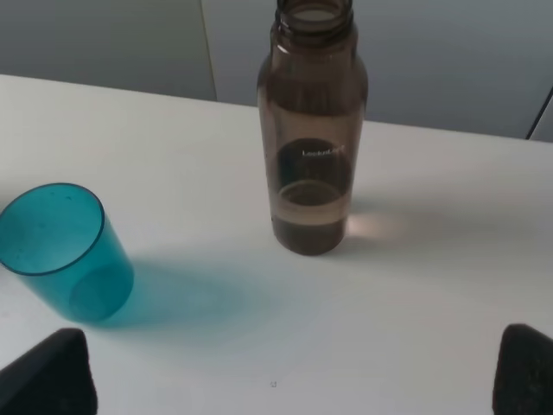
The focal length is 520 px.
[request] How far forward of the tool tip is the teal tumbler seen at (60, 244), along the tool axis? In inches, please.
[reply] 10.7 inches
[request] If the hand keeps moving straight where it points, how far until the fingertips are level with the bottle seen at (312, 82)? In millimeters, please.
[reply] 205 millimeters
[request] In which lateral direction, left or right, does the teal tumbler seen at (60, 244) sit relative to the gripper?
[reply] left
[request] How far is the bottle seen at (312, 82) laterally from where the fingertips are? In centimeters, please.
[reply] 2.3 centimeters right
